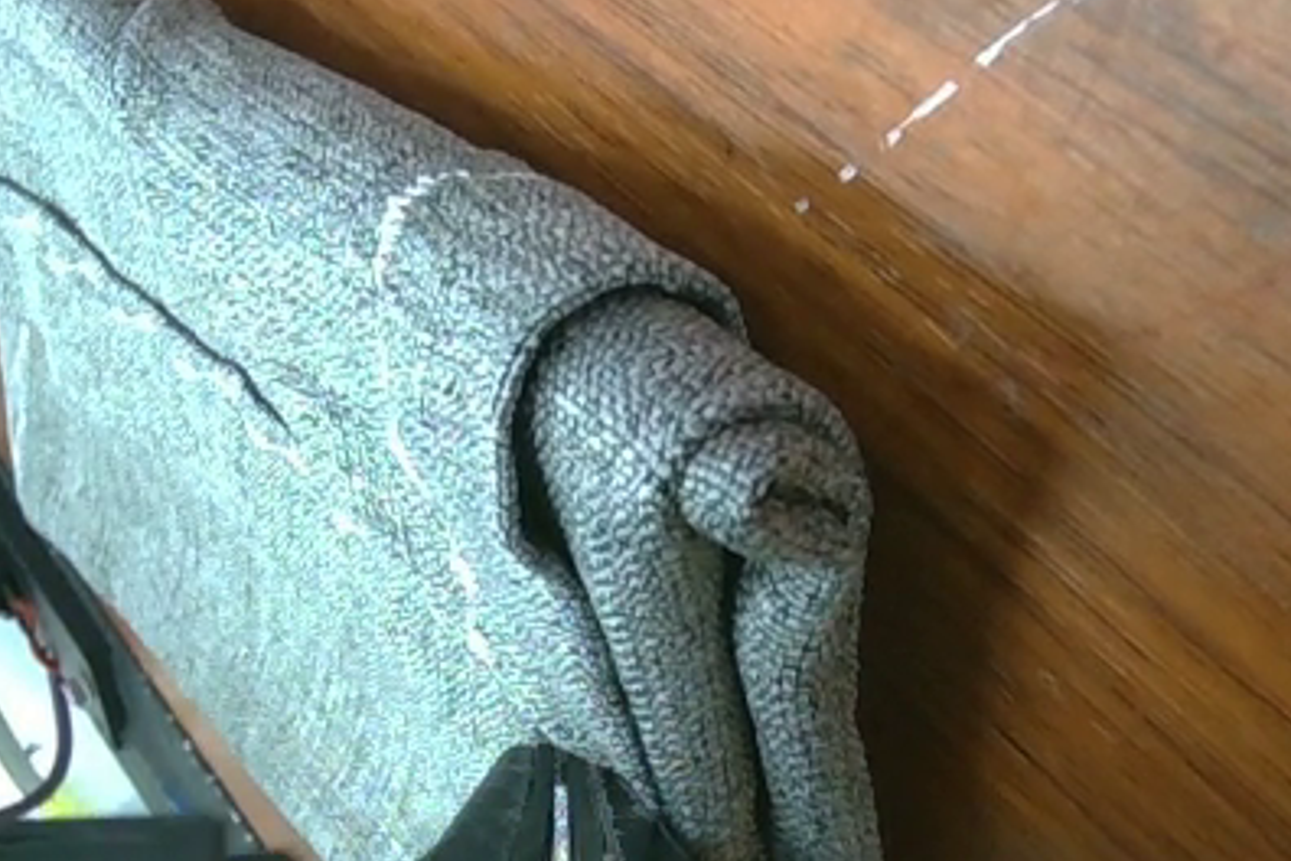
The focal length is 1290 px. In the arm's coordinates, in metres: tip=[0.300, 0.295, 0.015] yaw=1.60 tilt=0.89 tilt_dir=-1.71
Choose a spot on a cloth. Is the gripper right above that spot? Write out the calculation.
Cloth: at (435, 471)
Spot straight below the gripper: (630, 725)
Error right in the image ≈ -0.002 m
Error up in the image ≈ 0.047 m
Image right, in the arm's axes = (cos(yaw), sin(yaw)) = (cos(1.60), sin(1.60)) = (-0.029, 1.000)
Image up, in the arm's axes = (-sin(yaw), cos(yaw)) = (-1.000, -0.029)
Move = error right × image right + error up × image up = -0.002 × (-0.029, 1.000) + 0.047 × (-1.000, -0.029) = (-0.047, -0.003) m
Goal = tip + move = (0.300, 0.295) + (-0.047, -0.003) = (0.253, 0.292) m
Distance to move = √((-0.047)² + (-0.003)²) = 0.047 m
Lined up (within 0.02 m)? 0.047 ≥ 0.02, so no
